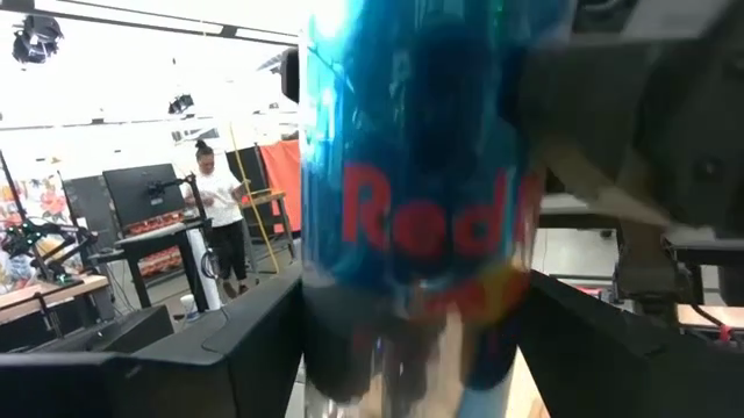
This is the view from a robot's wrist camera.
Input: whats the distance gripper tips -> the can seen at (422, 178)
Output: 0.047 meters
